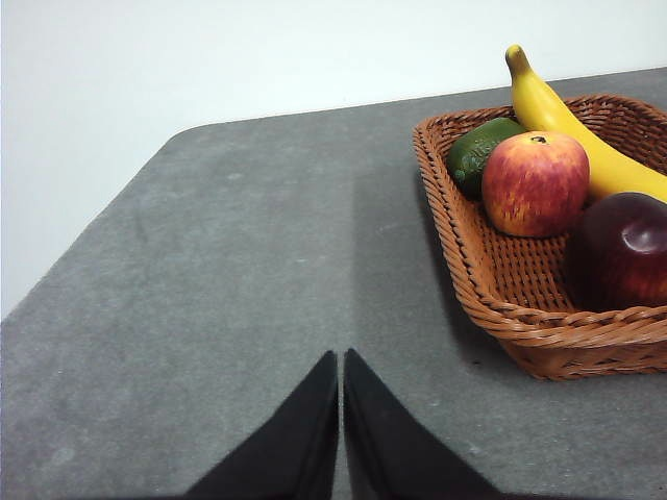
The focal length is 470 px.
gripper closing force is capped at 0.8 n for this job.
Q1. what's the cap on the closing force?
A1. 0.8 n

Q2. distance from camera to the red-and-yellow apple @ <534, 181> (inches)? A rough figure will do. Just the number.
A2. 12

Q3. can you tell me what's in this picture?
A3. a brown woven basket holding a banana, a reddish apple-like fruit, a dark round fruit and a green fruit sits on a grey surface, with the dark tips of a gripper at the bottom.

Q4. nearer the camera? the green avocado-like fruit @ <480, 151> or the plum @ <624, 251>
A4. plum

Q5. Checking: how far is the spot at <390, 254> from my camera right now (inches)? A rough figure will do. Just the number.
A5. 14

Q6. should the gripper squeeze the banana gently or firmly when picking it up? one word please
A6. gently

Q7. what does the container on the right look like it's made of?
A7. woven wicker

